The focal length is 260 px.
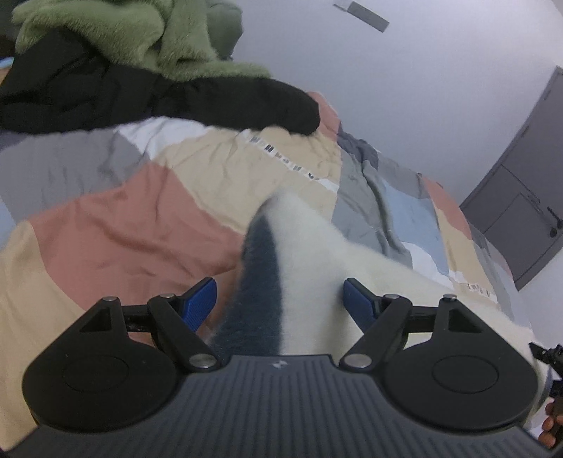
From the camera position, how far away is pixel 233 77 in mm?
459

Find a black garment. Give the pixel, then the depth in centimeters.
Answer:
[158,98], 34.5 centimeters

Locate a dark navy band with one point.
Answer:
(260, 294)

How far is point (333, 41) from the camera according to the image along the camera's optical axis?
1.335 metres

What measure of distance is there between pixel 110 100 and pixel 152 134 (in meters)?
0.086

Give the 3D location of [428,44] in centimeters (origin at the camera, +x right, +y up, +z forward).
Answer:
(94.5, 114.4, 120.1)

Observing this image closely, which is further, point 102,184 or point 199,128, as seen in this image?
point 199,128

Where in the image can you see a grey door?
[520,197]

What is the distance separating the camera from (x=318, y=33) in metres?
1.320

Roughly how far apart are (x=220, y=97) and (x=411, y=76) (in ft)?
4.987

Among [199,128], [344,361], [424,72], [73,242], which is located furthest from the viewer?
[424,72]

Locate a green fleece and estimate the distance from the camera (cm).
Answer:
(140, 35), 29.6 cm

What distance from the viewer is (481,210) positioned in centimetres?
152.4

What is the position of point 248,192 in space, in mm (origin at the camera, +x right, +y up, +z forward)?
(-41, 38, 330)

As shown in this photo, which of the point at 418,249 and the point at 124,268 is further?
the point at 418,249

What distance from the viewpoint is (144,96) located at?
0.316 m

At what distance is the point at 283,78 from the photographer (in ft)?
5.013

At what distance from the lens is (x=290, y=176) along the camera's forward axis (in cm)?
41.2

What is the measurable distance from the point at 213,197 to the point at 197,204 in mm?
27

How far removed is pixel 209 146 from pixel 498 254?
3.061 feet

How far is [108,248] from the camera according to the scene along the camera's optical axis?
182 mm
